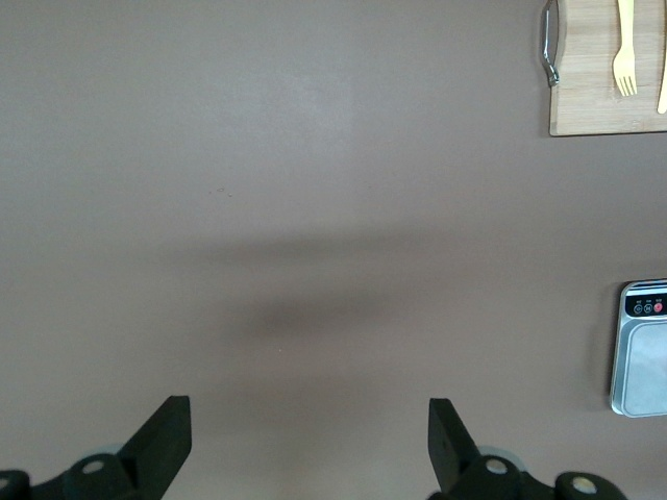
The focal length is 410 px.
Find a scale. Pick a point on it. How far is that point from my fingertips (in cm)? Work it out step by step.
Where the fingertips would meet: at (311, 407), depth ≈ 16.4 cm
Scale: at (640, 364), depth ≈ 55.5 cm
Ahead = object depth − fingertip depth = 55.5 − 16.4 = 39.1 cm
Right of the fingertips ≈ 43.2 cm
Down from the fingertips ≈ 9.0 cm
Distance = √(ahead² + right² + down²) = √(39.1² + 43.2² + 9.0²) = 59.0 cm
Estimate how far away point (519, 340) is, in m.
0.57
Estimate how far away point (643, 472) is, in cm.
63.9
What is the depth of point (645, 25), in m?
0.48
